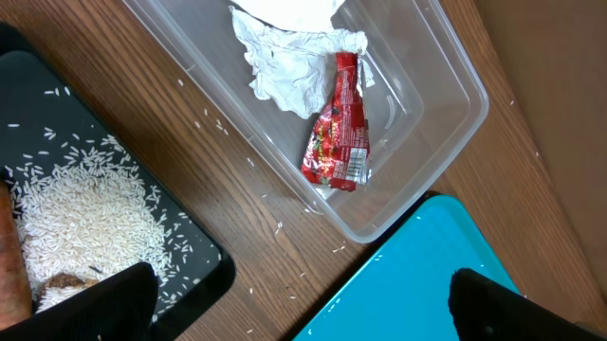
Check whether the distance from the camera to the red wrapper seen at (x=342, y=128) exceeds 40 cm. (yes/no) no
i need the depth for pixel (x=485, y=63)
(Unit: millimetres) 413 mm
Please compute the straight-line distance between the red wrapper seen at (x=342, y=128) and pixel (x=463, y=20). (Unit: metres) 0.240 m
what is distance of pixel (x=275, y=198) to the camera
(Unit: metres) 0.323 m
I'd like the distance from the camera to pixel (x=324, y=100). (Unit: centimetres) 31.2 cm
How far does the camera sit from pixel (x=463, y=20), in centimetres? 39.4 cm
